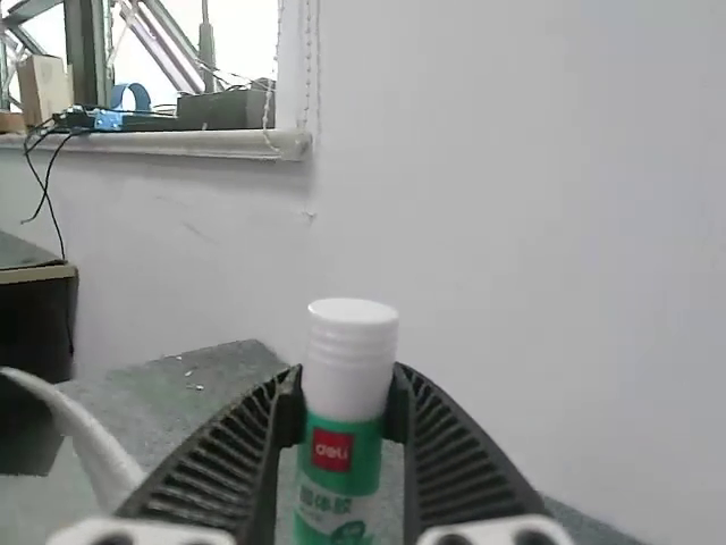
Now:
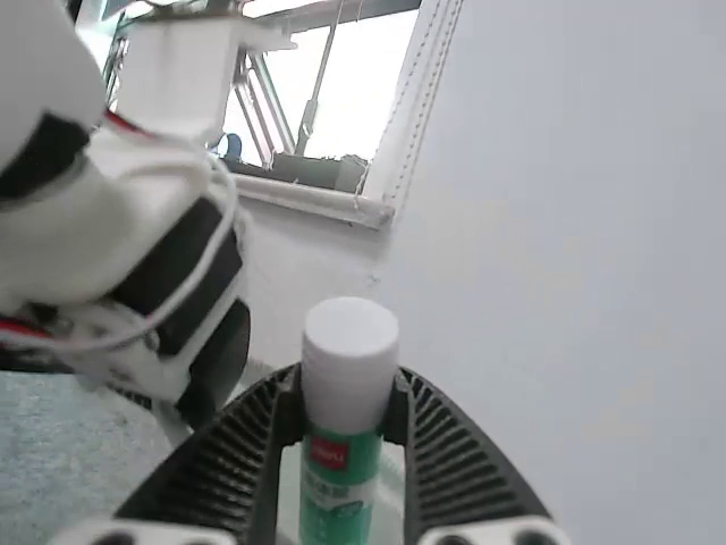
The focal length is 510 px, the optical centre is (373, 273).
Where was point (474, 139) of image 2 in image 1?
[372, 33]
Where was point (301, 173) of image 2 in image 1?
[209, 114]
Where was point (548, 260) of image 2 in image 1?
[475, 156]
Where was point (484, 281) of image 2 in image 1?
[417, 192]
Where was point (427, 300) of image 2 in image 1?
[365, 225]
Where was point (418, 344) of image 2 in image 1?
[368, 272]
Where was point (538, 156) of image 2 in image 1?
[442, 38]
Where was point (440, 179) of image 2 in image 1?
[348, 90]
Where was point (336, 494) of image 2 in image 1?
moved
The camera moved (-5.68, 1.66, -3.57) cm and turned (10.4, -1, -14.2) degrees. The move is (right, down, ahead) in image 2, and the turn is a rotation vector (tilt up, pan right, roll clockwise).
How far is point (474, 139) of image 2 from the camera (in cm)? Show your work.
Same point in image 1: (372, 33)
Lens distortion: small
With the camera's turn undone = (372, 33) rotated by (-10.4, 1, 14.2) degrees = (425, 145)
Parallax in x = 425 - 474 = -49 px
Pixels from centre = 425 - 373 = 52 px
Depth = (focal length * move right - pixels from centre * move ahead) / parallax = (510 * (-5.68) - 52 * (-3.57)) / (-49) = (-2896.8 - (-185.64)) / (-49) = -2711.16 / (-49) = 55.3 cm
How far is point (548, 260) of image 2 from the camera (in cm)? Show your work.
Same point in image 1: (475, 156)
Lens distortion: small
With the camera's turn undone = (475, 156) rotated by (-10.4, 1, 14.2) degrees = (496, 278)
Parallax in x = 496 - 548 = -52 px
Pixels from centre = 496 - 373 = 123 px
Depth = (focal length * move right - pixels from centre * move ahead) / parallax = (510 * (-5.68) - 123 * (-3.57)) / (-52) = (-2896.8 - (-439.11)) / (-52) = -2457.69 / (-52) = 47.3 cm
